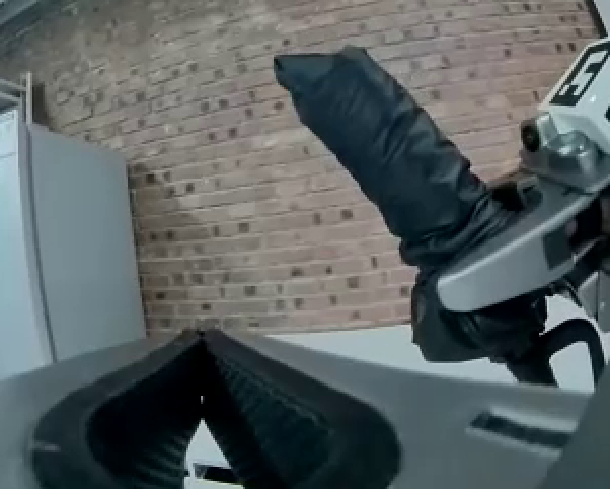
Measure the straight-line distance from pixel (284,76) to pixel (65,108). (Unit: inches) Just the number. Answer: 55.7
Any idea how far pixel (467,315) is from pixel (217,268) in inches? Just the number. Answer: 41.0
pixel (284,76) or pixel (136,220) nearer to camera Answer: pixel (284,76)
